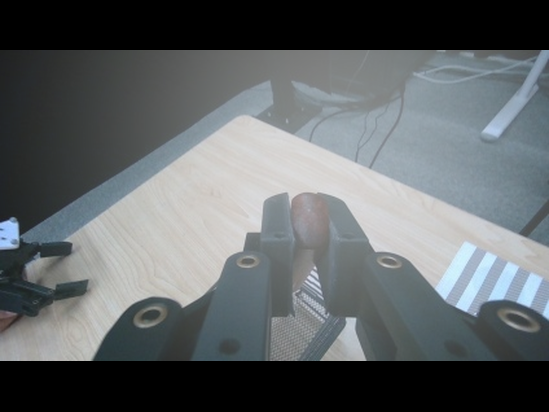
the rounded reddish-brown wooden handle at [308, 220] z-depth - 9 cm
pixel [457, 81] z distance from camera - 160 cm
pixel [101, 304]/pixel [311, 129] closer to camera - Pixel [101, 304]
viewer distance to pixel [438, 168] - 123 cm
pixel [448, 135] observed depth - 134 cm
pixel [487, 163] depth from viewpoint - 120 cm
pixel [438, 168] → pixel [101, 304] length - 131 cm
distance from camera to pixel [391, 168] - 128 cm
